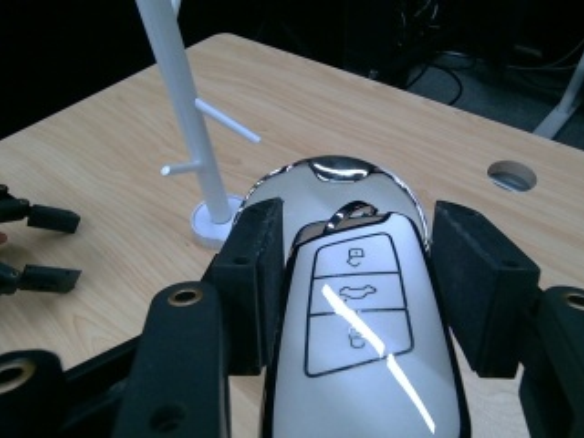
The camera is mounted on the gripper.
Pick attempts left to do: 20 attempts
I need the depth offset of the stand at pixel (179,101) relative to the white car key fob at pixel (360,320), please. In centimetres, please. Tell me briefly. Answer: Approximately 20.0 cm.
I'd like to know which is nearer the camera: the surface at (537,53) or the surface at (418,252). Answer in a sentence. Answer: It looks like the surface at (418,252) is nearer.
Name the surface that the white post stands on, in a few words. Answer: A light wood-grain tabletop
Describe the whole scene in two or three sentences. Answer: A black robotic gripper is positioned around a white key fob with three button symbols and a dark, shiny edge. Behind the fob are a round pale object with a chrome rim and a white post with pegs. Part of another black gripper shows at the left, and there are dark cables in the background.
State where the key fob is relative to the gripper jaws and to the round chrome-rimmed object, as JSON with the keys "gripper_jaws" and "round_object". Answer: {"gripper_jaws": "between them", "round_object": "in front of it"}
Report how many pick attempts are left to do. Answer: There are 20 attempts left to do.
Range to the surface at (396,245) (centimetres)? Answer in a sentence. Answer: It's 10.5 cm away.
Estimate the camera's range to the surface at (333,53). In centimetres, please. Tell me briefly. Answer: Close to 156.8 cm.
